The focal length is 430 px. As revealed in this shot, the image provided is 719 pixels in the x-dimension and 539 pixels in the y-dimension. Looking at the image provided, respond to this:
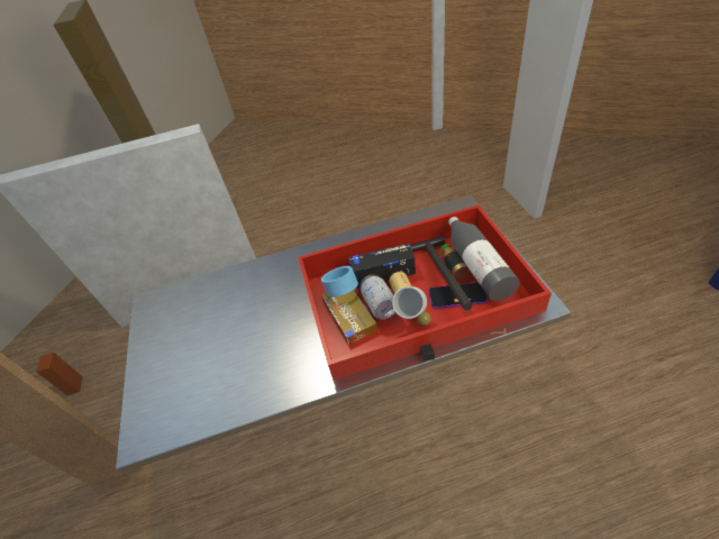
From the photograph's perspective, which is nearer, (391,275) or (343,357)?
(343,357)

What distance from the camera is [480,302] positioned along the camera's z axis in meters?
1.186

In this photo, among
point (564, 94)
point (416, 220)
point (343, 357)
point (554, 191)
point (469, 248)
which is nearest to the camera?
point (343, 357)

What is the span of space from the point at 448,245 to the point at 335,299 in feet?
1.275

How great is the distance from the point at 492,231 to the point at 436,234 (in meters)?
0.179

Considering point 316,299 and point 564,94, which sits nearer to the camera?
point 316,299

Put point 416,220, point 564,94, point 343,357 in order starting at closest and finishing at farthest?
point 343,357
point 416,220
point 564,94

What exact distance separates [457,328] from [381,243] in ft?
1.301

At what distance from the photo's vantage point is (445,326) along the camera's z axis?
107.0 cm

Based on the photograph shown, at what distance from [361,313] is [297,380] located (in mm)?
244

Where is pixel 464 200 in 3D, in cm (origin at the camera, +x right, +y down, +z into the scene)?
(37.1, -24.4, 151.2)

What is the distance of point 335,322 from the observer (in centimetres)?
120.9

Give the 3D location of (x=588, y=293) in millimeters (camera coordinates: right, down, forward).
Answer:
(1134, 120, 2120)

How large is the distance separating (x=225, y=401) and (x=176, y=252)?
125.1 centimetres

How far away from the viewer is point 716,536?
1.401 m

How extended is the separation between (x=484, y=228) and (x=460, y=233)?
0.149 meters

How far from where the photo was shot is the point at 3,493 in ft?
5.881

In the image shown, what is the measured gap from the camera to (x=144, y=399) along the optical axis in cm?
112.0

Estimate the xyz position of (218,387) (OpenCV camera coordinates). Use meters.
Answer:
(-0.368, 0.309, 1.115)

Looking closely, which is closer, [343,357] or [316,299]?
[343,357]

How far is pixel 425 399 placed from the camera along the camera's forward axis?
1.848 meters

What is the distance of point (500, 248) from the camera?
128.6 centimetres

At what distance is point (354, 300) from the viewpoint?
3.976ft
